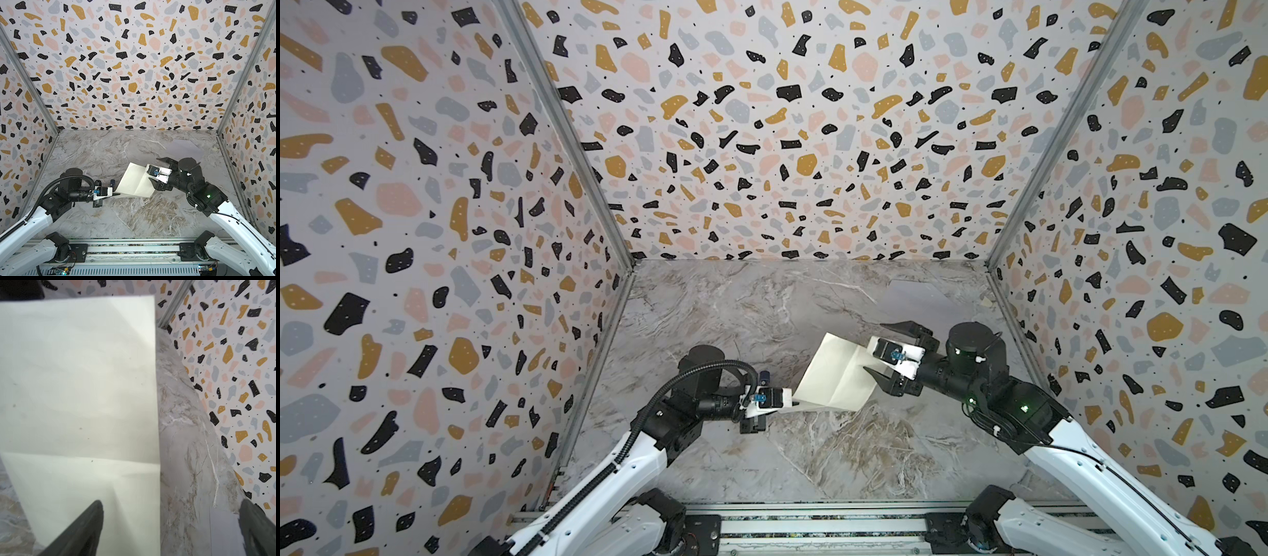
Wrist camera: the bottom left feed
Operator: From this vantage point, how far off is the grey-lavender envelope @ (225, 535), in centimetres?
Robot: 41.7 centimetres
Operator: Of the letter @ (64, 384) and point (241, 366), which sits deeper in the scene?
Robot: point (241, 366)
